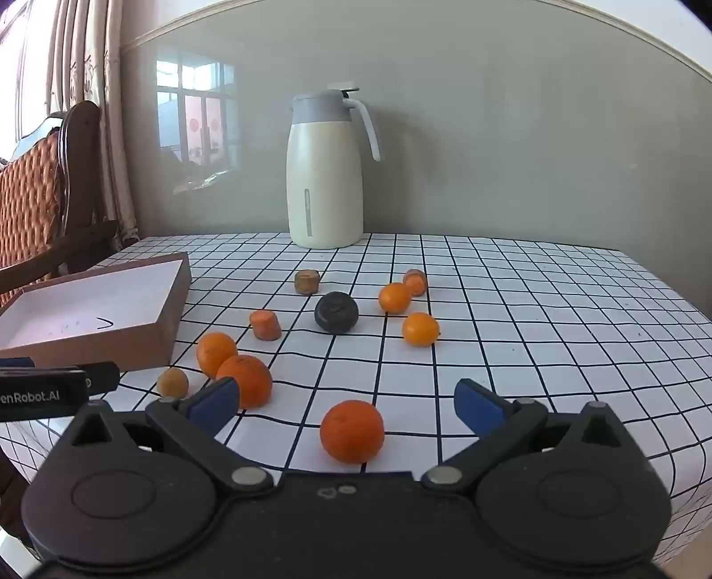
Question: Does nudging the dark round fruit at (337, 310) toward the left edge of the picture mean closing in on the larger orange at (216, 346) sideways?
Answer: yes

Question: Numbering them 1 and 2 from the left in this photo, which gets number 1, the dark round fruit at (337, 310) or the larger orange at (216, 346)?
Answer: the larger orange

